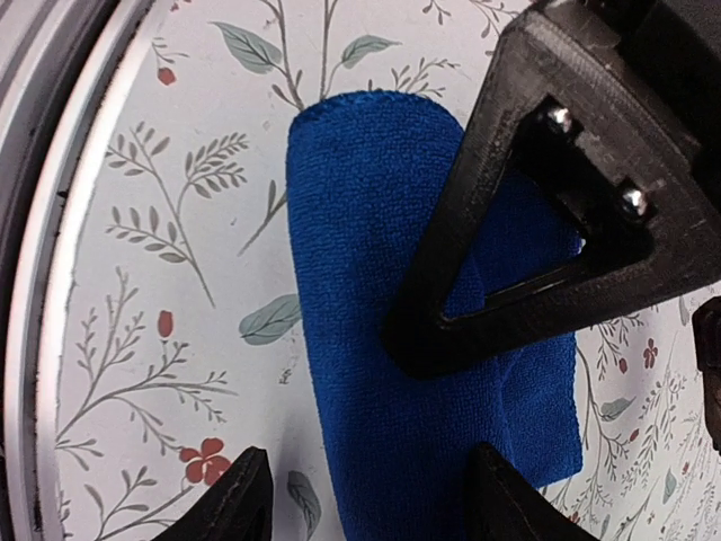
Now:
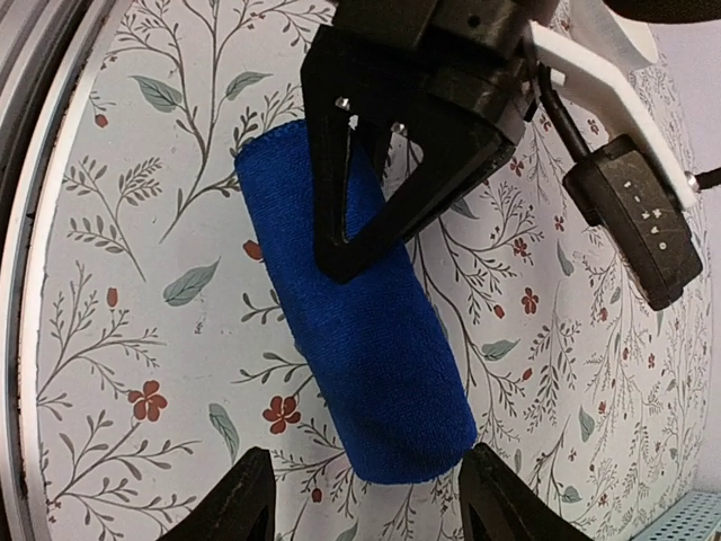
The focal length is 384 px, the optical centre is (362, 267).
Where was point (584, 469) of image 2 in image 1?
[656, 531]
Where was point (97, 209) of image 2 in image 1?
[151, 197]
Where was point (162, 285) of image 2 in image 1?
[239, 315]
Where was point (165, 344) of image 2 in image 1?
[235, 394]
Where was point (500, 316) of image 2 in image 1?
[623, 371]
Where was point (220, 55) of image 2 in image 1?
[333, 9]
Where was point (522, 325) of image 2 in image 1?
[640, 381]
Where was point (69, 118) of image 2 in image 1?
[123, 71]
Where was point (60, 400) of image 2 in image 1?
[87, 447]
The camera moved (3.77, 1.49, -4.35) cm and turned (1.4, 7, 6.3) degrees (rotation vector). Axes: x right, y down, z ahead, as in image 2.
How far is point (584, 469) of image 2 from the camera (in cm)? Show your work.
Match in image 1: (656, 531)
Lens distortion: too large to triangulate
Estimated depth ≈ 24.6 cm
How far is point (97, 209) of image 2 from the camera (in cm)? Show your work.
Match in image 1: (151, 197)
Lens distortion: too large to triangulate
Estimated depth ≈ 14.7 cm
